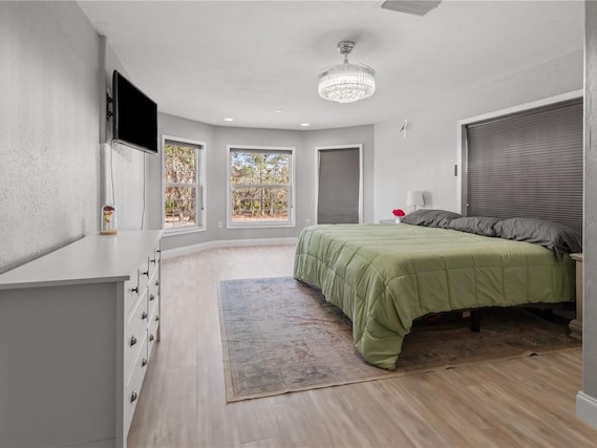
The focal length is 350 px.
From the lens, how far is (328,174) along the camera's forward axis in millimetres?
7040

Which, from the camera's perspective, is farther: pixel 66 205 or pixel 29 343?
pixel 66 205

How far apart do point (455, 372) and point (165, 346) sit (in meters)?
1.89

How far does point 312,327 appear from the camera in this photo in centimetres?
280

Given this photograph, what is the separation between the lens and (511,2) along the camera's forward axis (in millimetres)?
2433

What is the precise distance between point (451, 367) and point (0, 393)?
7.27 ft

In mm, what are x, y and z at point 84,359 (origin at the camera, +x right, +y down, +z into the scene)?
(-756, 478, 1225)

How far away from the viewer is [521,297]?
2.61m

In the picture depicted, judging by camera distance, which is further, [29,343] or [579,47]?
[579,47]

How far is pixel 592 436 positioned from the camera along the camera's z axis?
157 cm

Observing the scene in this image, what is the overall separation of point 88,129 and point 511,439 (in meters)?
3.10

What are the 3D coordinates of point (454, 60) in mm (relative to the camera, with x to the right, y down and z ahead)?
(1509, -1582, 3457)

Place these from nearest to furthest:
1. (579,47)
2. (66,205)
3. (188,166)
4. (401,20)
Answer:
1. (66,205)
2. (401,20)
3. (579,47)
4. (188,166)

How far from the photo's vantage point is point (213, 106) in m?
5.17

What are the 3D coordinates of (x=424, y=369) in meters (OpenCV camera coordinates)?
(0.76, 0.88, 2.16)

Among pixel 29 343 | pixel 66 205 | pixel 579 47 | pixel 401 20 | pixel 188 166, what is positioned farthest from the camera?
pixel 188 166

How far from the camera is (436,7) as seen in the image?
249cm

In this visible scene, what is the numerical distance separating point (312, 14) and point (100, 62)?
1.76m

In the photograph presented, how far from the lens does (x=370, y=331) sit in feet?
7.27

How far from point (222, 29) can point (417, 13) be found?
1.45 m

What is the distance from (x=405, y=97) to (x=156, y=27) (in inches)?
128

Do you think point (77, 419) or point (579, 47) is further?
point (579, 47)

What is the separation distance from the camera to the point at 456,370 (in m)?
2.16
